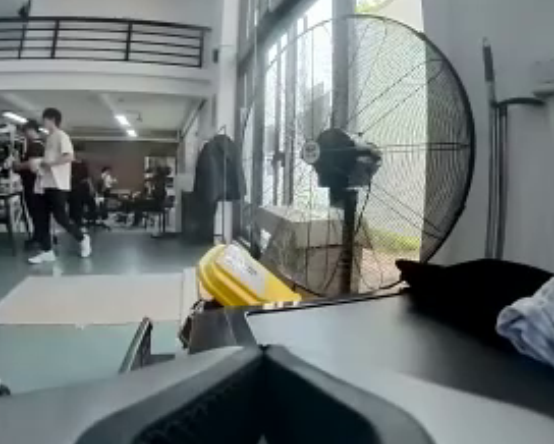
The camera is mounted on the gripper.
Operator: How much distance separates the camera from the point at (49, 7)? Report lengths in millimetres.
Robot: Approximately 4012 millimetres
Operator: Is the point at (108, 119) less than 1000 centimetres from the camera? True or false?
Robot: True
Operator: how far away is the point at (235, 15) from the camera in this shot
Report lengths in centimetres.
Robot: Approximately 429.4 centimetres
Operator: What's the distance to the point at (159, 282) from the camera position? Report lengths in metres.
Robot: Approximately 2.815 metres
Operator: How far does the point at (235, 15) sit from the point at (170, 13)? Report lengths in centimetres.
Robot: Approximately 155.5 centimetres
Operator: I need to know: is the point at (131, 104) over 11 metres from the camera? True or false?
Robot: False
